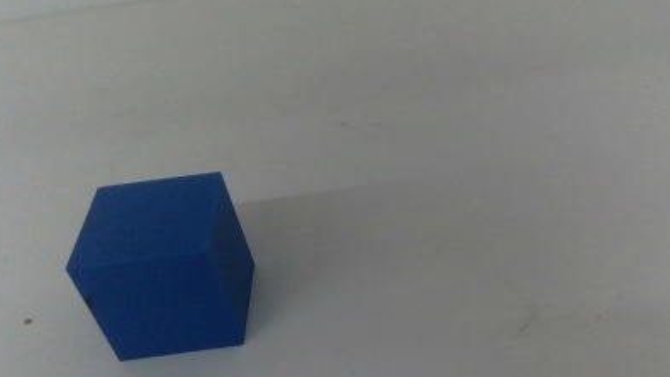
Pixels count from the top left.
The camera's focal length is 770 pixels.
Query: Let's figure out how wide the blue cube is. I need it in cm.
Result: 7.5 cm.
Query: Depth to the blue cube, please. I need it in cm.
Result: 27.6 cm.
